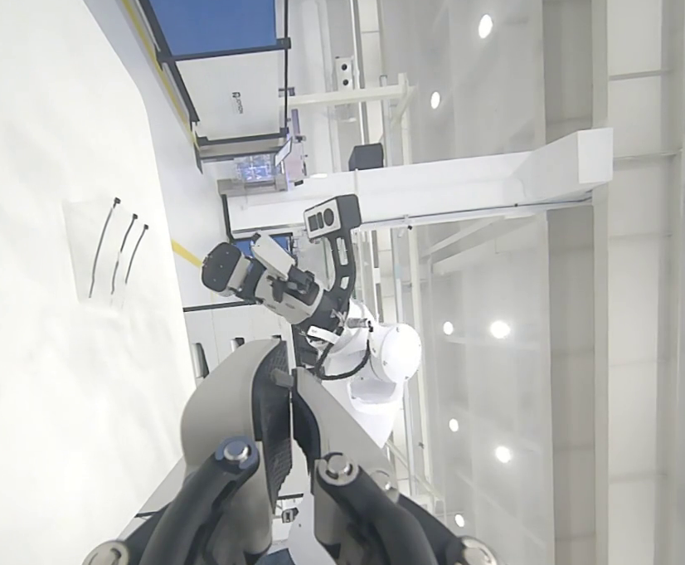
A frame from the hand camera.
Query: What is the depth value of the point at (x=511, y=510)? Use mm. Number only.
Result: 3557
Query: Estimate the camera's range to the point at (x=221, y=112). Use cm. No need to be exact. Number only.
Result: 343
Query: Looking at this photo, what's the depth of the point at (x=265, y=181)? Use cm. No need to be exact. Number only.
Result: 395
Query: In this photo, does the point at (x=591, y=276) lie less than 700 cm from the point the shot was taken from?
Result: Yes
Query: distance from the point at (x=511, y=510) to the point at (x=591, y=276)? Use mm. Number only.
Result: 2219
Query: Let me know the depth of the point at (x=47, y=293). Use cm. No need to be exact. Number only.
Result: 30
